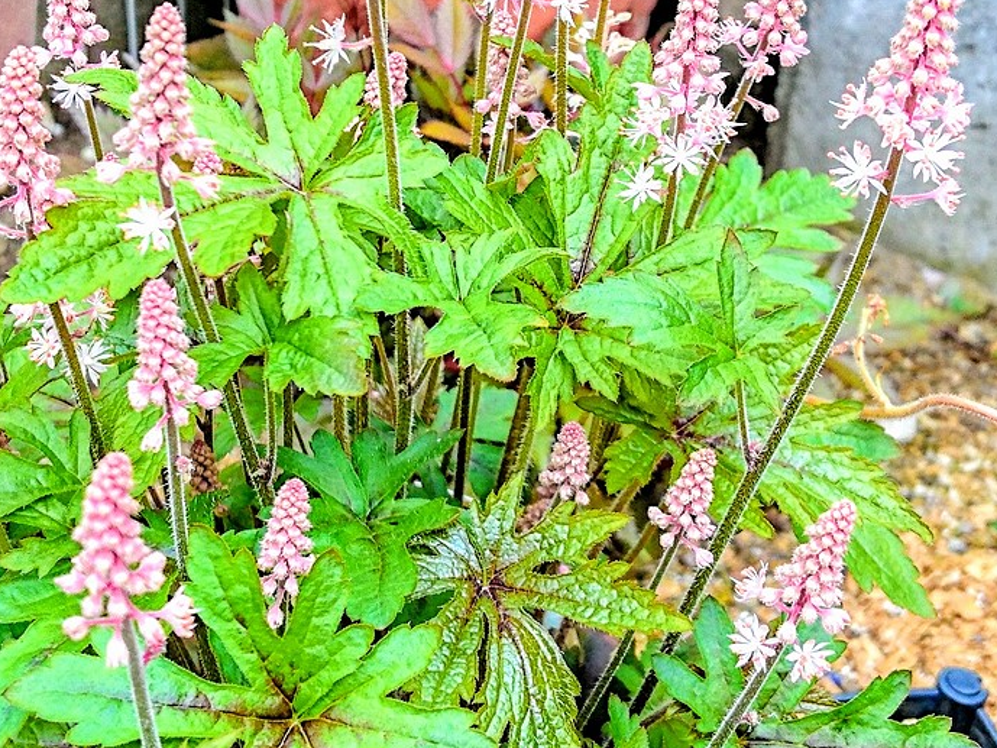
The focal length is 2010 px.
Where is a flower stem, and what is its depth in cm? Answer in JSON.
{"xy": [783, 413], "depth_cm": 50.3}
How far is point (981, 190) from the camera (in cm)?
99.6
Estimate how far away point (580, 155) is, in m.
0.55
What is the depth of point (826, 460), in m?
0.53
